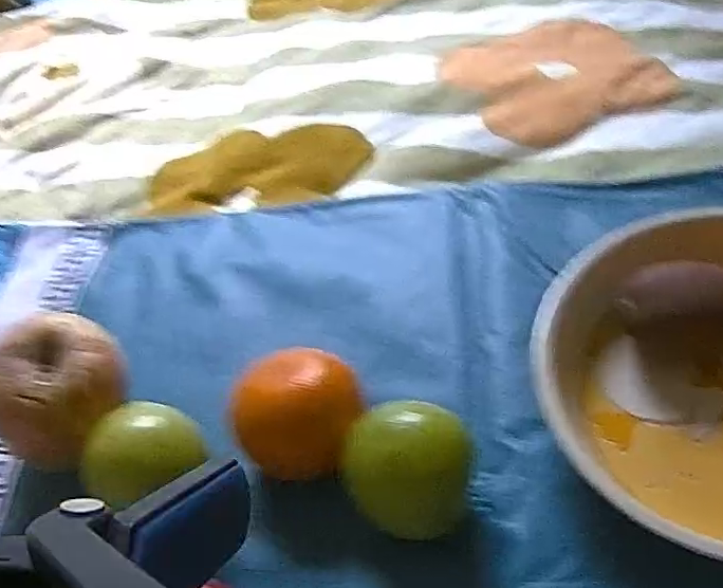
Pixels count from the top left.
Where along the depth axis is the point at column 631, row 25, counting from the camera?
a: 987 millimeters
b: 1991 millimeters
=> a: 987 millimeters
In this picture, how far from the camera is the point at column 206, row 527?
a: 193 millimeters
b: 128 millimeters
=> b: 128 millimeters
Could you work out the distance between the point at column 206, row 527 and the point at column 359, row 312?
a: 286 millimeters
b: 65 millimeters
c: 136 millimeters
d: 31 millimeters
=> a: 286 millimeters
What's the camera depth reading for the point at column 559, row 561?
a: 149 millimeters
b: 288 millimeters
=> b: 288 millimeters
